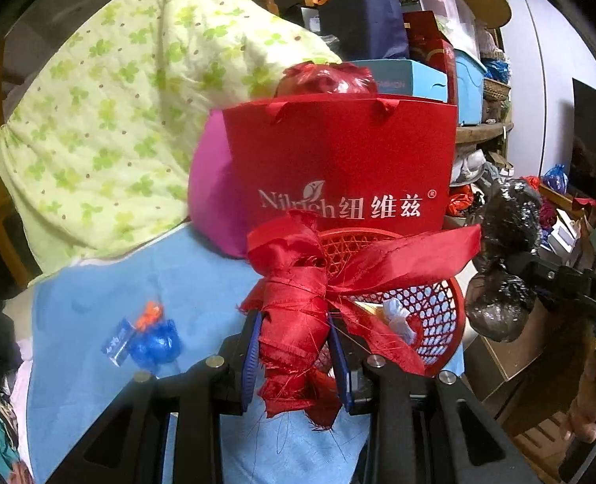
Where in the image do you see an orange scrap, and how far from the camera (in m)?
(150, 315), 0.390 m

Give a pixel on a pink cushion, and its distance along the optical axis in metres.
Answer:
(209,208), 0.511 metres

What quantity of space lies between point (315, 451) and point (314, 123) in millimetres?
395

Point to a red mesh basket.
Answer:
(436, 311)

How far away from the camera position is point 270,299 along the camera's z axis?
0.360 ft

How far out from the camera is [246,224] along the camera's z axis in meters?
0.49

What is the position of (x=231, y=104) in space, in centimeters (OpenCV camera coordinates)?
(-19.4, -41.1, 61.4)

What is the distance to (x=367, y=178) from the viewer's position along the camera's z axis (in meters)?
0.29

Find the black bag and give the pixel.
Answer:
[505,260]

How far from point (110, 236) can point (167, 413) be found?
0.90m

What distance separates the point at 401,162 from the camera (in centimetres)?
27.5

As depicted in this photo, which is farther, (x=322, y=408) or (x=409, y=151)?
(x=409, y=151)

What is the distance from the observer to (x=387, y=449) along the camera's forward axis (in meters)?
0.04

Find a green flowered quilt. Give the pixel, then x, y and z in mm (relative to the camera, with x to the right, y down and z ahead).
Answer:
(107, 114), at (-758, -529, 637)

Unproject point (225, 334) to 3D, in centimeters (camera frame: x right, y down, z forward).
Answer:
(-12.1, 15.3, 36.9)

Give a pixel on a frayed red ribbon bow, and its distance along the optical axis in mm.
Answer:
(296, 299), 107 mm

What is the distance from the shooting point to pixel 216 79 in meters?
0.57

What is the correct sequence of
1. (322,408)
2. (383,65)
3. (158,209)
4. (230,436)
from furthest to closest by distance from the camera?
(158,209) → (383,65) → (230,436) → (322,408)

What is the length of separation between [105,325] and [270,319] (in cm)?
54.6

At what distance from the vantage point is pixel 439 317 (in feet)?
0.87

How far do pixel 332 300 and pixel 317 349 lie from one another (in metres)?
0.03

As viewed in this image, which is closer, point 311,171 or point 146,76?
point 311,171

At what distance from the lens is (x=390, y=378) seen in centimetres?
6.5
